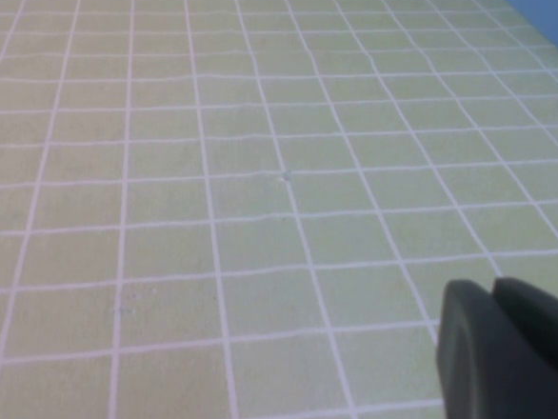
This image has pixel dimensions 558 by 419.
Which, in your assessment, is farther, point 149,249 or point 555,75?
point 555,75

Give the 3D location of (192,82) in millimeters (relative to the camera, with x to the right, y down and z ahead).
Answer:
(-67, -98, 449)

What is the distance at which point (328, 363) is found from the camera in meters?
0.272

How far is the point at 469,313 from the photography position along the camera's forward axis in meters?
0.101

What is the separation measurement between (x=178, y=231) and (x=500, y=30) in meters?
0.434

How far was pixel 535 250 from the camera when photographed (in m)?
0.348

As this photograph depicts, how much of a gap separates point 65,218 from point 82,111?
10.7 cm

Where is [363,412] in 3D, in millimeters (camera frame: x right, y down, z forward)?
(37, 90, 255)

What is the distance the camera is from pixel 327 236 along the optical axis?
337 mm

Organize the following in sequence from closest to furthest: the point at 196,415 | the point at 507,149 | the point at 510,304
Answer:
the point at 510,304, the point at 196,415, the point at 507,149

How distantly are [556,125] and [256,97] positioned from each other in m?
0.239

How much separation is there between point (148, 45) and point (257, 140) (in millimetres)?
153

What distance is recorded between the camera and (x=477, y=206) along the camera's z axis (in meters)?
0.374

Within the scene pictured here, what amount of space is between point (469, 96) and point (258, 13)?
213 millimetres

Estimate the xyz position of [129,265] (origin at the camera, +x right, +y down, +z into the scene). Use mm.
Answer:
(-79, 29, 304)

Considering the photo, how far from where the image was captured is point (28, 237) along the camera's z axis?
1.018 ft

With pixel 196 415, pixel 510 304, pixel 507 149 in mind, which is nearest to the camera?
pixel 510 304

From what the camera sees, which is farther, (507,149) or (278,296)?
(507,149)

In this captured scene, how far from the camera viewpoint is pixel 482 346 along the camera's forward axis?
0.292ft

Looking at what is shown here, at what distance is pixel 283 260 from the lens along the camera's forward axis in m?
0.319

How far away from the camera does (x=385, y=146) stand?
0.415m

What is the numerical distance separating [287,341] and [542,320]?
191 millimetres

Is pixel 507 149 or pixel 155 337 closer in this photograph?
pixel 155 337
